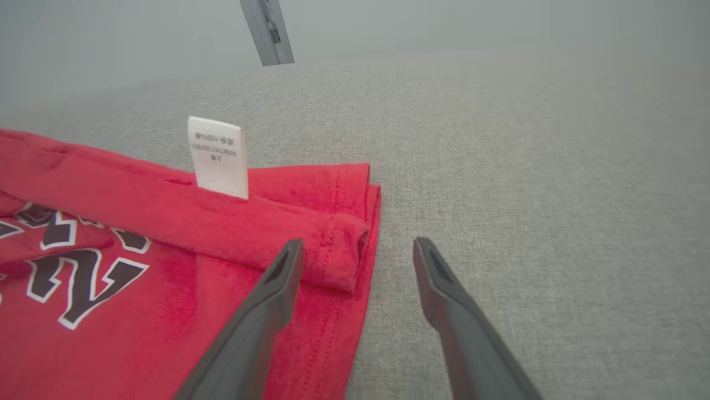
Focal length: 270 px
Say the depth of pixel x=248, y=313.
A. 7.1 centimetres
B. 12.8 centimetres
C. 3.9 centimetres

A

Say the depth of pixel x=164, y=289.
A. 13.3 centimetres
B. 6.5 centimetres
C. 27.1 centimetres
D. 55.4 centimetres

A

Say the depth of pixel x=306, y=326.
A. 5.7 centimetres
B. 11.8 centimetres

B

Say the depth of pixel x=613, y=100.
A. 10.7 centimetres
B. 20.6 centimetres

B

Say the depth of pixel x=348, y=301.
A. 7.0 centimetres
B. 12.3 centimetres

B

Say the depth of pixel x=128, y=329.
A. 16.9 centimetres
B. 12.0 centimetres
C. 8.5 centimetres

B

